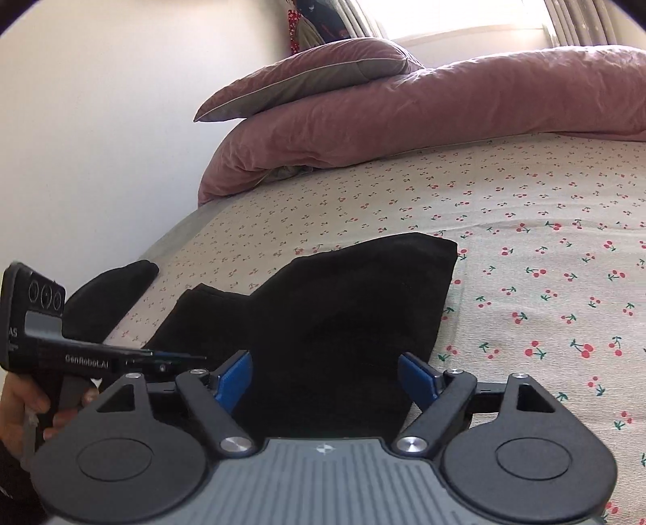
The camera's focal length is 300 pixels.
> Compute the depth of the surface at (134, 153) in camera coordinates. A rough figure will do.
Roughly 113 centimeters.
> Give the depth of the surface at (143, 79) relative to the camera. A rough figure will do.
106 centimeters.
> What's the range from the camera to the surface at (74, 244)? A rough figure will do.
94 centimeters.
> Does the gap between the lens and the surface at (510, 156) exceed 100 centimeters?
nope
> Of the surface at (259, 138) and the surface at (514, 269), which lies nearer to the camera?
Pretty sure it's the surface at (514, 269).
